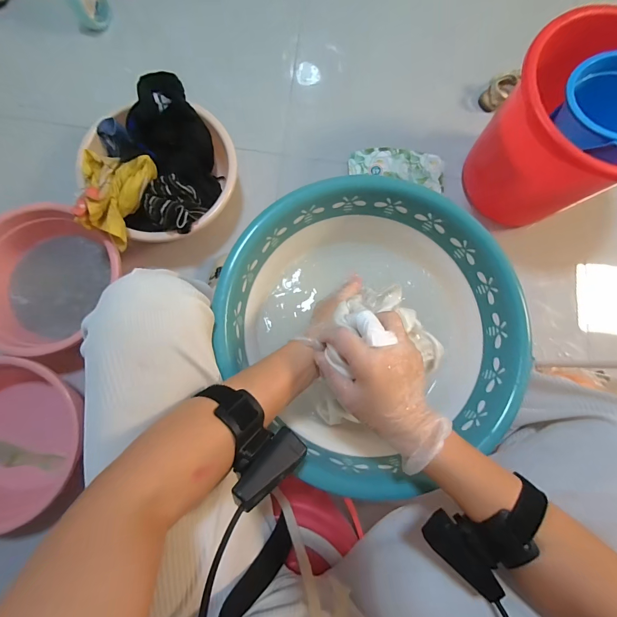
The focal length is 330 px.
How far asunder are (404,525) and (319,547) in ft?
0.425

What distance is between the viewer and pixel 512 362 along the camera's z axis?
39.1 cm

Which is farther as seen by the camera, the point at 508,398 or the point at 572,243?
the point at 572,243

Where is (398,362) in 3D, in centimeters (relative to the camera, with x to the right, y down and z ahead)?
(8.4, 4.9, 30.1)

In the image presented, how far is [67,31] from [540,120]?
116.6 cm

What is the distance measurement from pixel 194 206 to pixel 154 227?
10.2 cm

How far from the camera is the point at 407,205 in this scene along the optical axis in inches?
17.07

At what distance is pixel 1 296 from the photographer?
0.662 m

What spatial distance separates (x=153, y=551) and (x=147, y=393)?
0.110 m

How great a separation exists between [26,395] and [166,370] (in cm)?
68.8

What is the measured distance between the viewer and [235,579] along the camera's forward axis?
1.040 ft

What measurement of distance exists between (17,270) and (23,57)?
24.84 inches

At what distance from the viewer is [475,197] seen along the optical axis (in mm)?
815

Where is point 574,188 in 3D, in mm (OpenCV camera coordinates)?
(539, -244, 661)

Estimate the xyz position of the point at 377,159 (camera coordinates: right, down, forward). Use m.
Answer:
(0.170, -0.365, 0.797)

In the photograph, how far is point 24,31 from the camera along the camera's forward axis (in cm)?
86.0

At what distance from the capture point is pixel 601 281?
4.639 ft

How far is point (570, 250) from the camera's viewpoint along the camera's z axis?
31.91 inches

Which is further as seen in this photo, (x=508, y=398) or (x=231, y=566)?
(x=508, y=398)

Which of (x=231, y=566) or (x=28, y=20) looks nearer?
(x=231, y=566)

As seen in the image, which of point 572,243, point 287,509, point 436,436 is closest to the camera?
point 436,436

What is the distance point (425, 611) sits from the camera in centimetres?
32.8

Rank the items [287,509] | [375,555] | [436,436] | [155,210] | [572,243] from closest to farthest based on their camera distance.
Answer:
[436,436]
[375,555]
[287,509]
[155,210]
[572,243]
